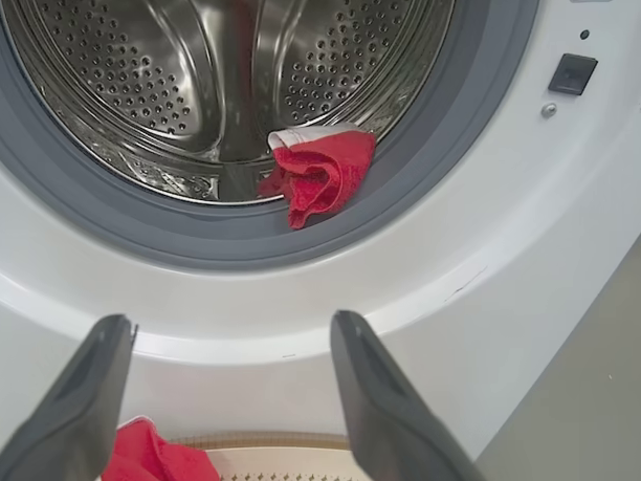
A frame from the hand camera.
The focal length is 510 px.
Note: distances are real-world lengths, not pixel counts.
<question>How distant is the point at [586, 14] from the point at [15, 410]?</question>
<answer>48.8 centimeters</answer>
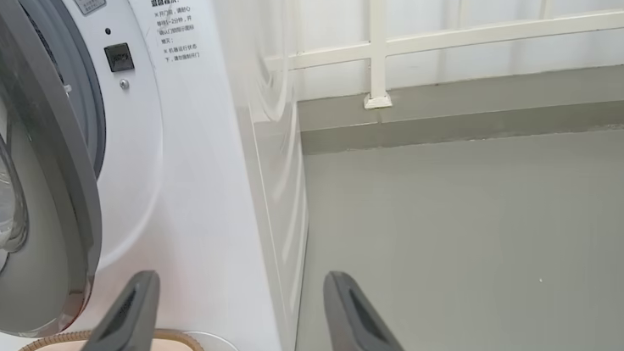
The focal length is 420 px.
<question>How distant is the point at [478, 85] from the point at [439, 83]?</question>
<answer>11.2 centimeters</answer>
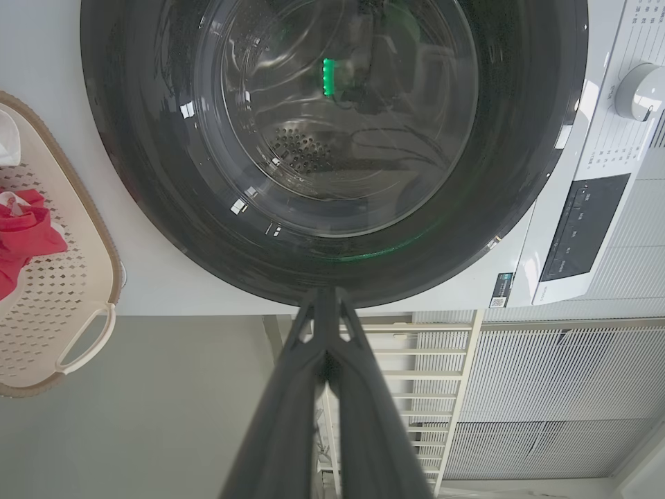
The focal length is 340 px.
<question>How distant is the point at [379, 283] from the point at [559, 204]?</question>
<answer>29.3 centimeters</answer>
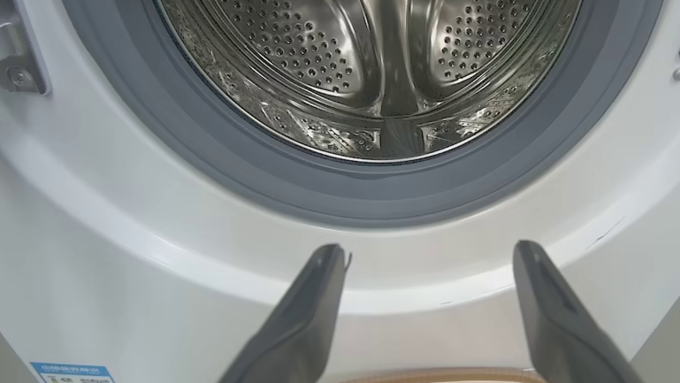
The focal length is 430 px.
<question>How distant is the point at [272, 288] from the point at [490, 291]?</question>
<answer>18.4 centimeters</answer>
